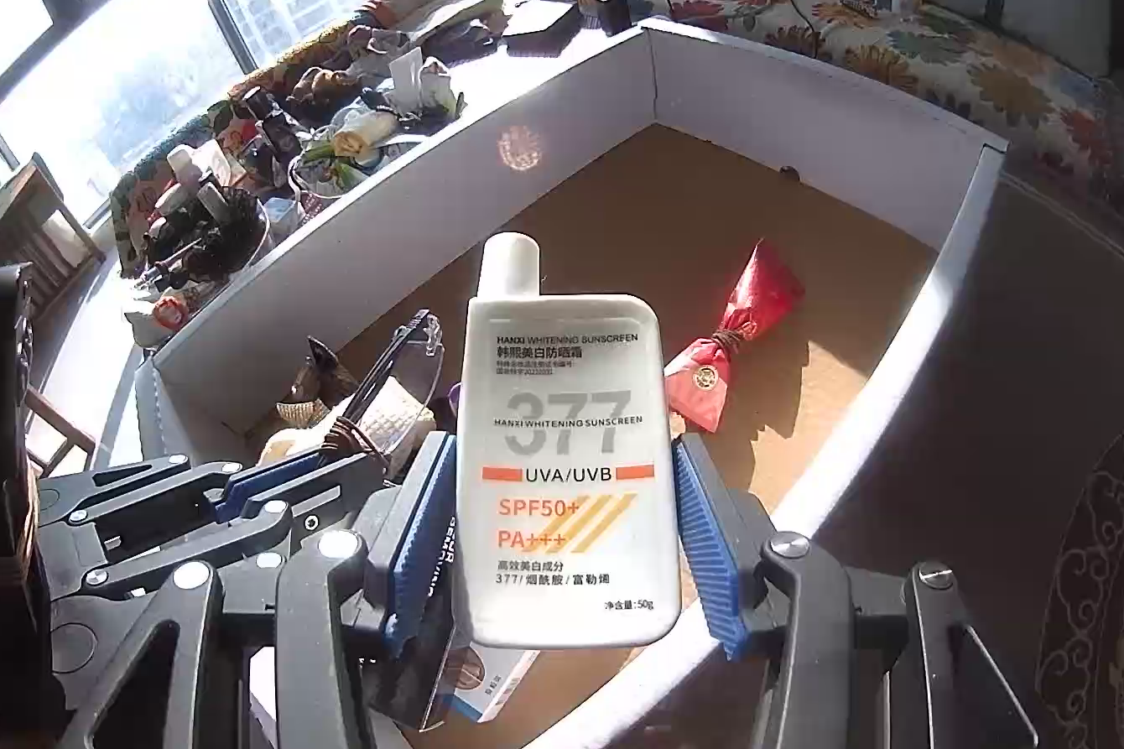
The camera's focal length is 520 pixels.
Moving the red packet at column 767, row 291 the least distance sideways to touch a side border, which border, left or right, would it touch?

right

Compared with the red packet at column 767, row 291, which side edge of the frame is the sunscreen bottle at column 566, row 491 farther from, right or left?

right

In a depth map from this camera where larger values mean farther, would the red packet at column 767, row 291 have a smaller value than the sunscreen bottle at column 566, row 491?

no

